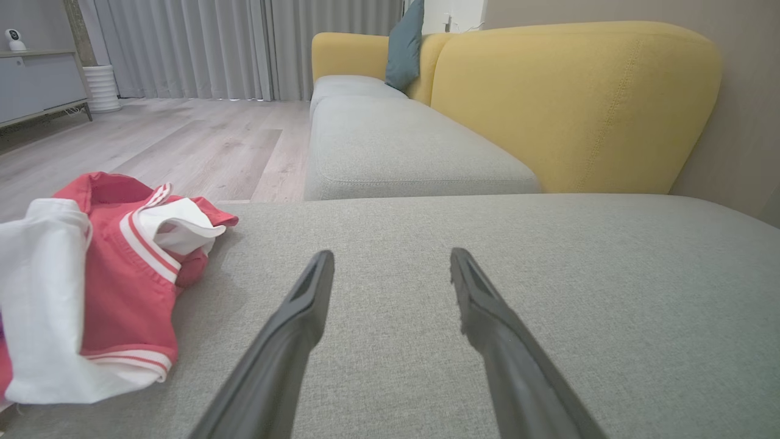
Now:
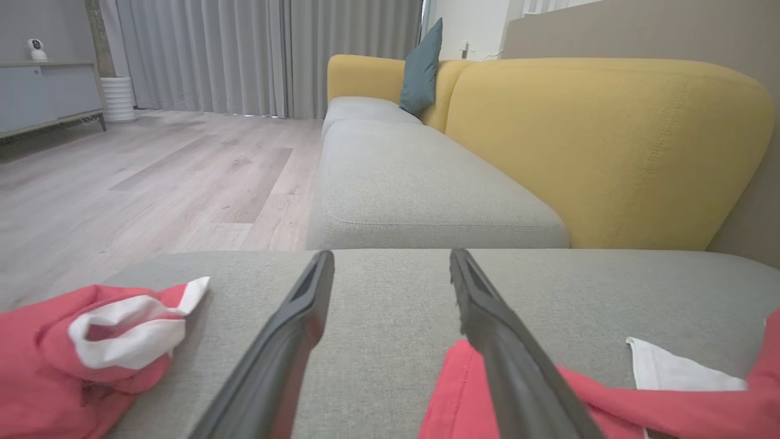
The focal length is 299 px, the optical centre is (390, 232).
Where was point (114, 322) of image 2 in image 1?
[172, 219]
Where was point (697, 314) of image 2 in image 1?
[634, 230]
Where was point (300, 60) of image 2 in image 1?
[283, 40]
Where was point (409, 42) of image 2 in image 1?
[392, 19]
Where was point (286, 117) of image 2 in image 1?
[272, 100]
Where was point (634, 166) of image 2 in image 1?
[595, 120]
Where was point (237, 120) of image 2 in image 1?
[223, 104]
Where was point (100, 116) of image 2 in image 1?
[84, 106]
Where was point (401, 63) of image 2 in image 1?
[385, 39]
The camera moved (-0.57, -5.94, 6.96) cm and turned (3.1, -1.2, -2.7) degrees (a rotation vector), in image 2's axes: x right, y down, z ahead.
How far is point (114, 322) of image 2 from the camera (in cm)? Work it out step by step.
Match in image 1: (172, 219)
Lens distortion: too large to triangulate
Estimated depth ≈ 17.1 cm
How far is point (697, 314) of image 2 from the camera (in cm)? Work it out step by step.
Match in image 1: (634, 230)
Lens distortion: too large to triangulate
Estimated depth ≈ 32.3 cm
